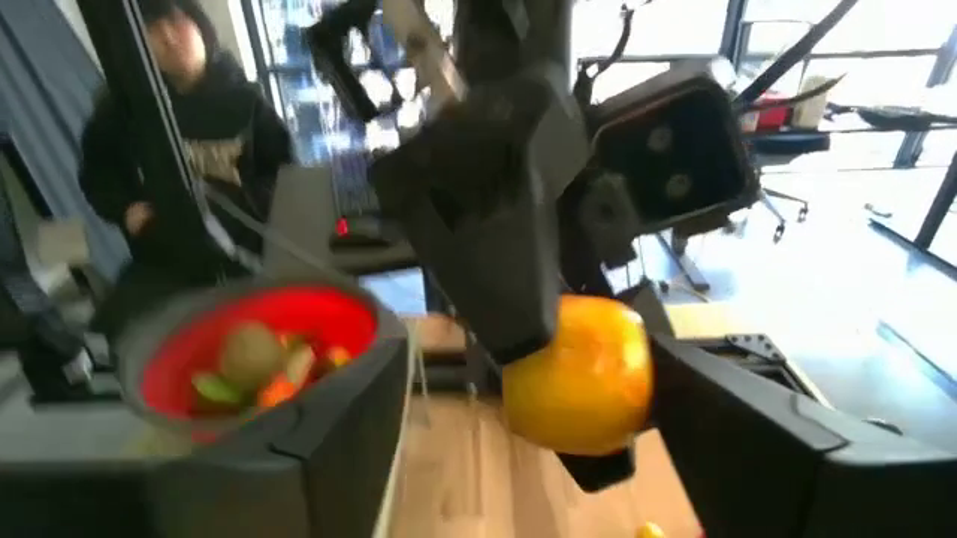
Q: Jaw opening for the small yellow-to-red fruit at column 576, row 389, in centimetres? A rough figure will do. Digits only.
A: 3
Q: the depth at the dark hoodie, in centimetres? A rough figure will do. Digits only.
A: 135
Q: Tell me the distance from the camera to the small yellow-to-red fruit at column 576, row 389. I need it in centimetres. A rough figure will do. Digits only.
A: 9
